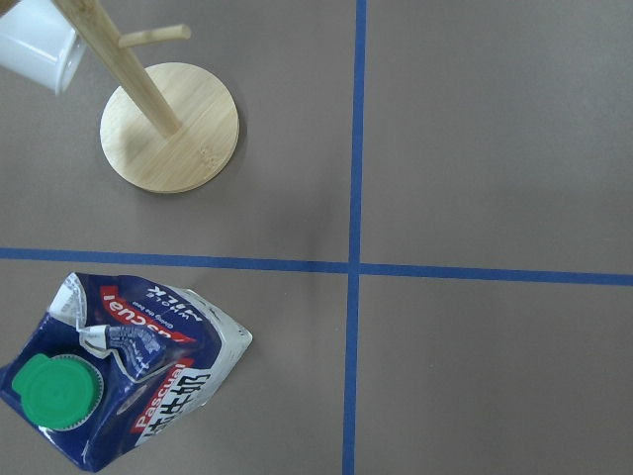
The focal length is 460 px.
Operator: I'd like the distance from the camera to pixel (409,368). Tell me briefly.
Robot: Around 39.7 cm.
Operator: Is distance camera to the wooden mug stand at pixel (169,128) smaller than 63 cm? Answer yes or no.
Robot: Yes.
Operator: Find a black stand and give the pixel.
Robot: I can't find the black stand in this picture.
